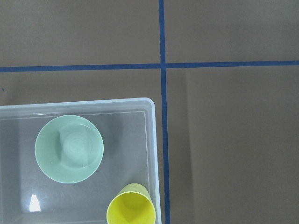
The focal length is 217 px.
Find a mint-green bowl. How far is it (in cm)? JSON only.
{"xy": [69, 148], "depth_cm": 42.3}
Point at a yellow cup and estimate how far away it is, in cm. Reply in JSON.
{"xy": [131, 211], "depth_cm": 41.0}
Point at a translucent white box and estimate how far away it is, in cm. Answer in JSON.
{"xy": [152, 140], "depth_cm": 33.9}
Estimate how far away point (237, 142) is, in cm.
42.8
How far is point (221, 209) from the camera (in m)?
0.42
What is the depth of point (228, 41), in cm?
43.4
